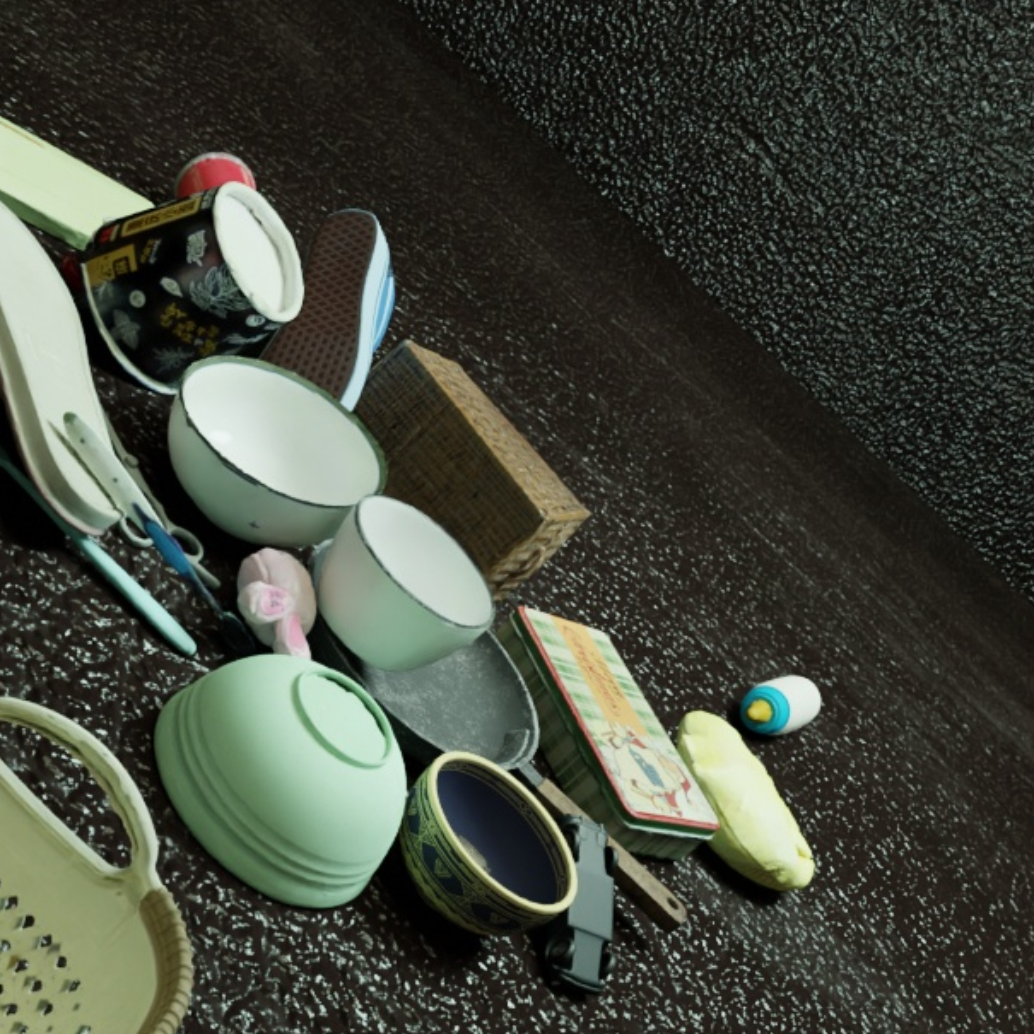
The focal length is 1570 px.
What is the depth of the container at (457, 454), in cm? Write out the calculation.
Edges: (368, 375), (550, 558)
Actual span ≈ 20.5 cm
Span in the image = √((550 - 368)² + (558 - 375)²) = 258 px
Distance = focal length × actual span / span in the image = 1570 × 20.5 / 258 = 124.7 cm
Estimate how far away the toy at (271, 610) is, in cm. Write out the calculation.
Edges: (276, 549), (276, 653)
Actual span ≈ 6.4 cm
Span in the image = 653 - 549 = 104 px
Distance = focal length × actual span / span in the image = 1570 × 6.4 / 104 = 96.6 cm
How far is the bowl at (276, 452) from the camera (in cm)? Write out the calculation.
Edges: (168, 457), (383, 458)
Actual span ≈ 14.6 cm
Span in the image = √((383 - 168)² + (458 - 457)²) = 215 px
Distance = focal length × actual span / span in the image = 1570 × 14.6 / 215 = 106.6 cm
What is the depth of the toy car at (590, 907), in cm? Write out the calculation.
Edges: (593, 820), (572, 988)
Actual span ≈ 10.5 cm
Span in the image = √((593 - 572)² + (988 - 820)²) = 169 px
Distance = focal length × actual span / span in the image = 1570 × 10.5 / 169 = 97.5 cm
